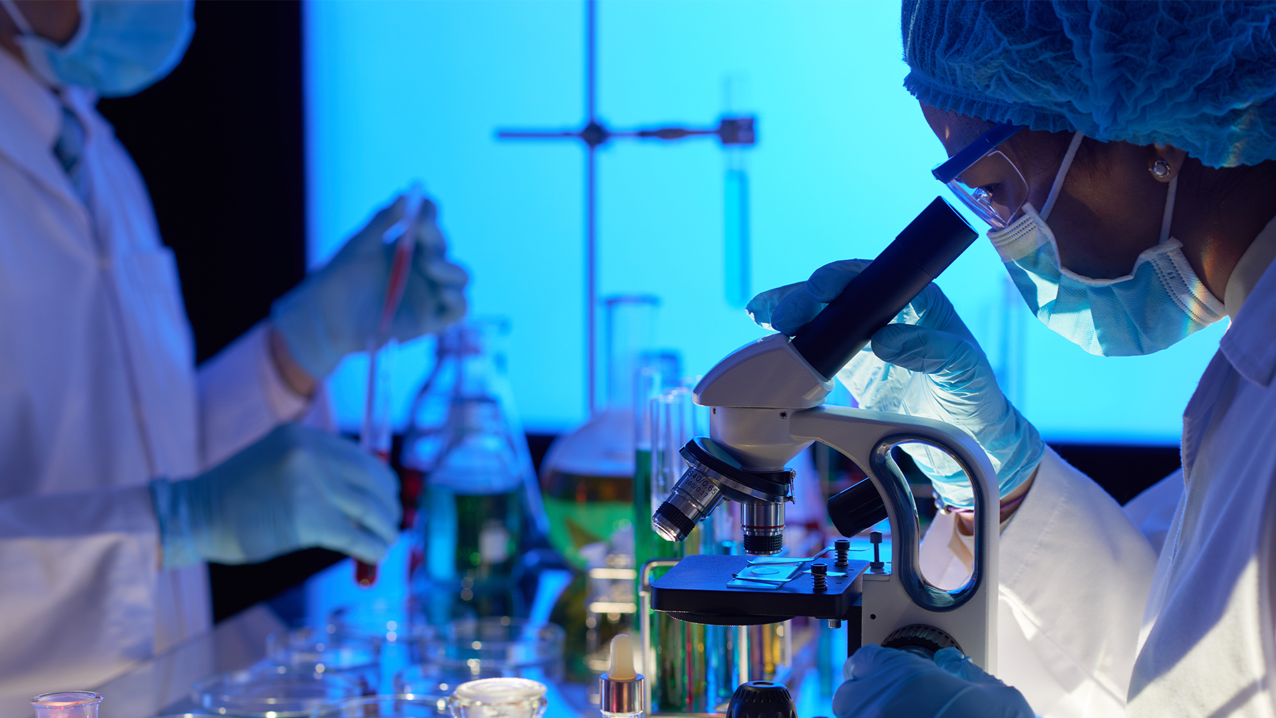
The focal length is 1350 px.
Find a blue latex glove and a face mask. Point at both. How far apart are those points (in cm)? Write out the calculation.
Blue latex glove: at (920, 377), depth ≈ 78.0 cm
Face mask: at (1107, 302), depth ≈ 72.2 cm
Difference in the image plane ≈ 9.7 cm
Depth difference = 78.0 - 72.2 = 5.8 cm
Straight-line distance = √(difference in the image plane² + depth difference²) = √(9.7² + 5.8²) = 11.3 cm
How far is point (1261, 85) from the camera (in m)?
0.636
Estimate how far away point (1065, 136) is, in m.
0.687
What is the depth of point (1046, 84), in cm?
66.1
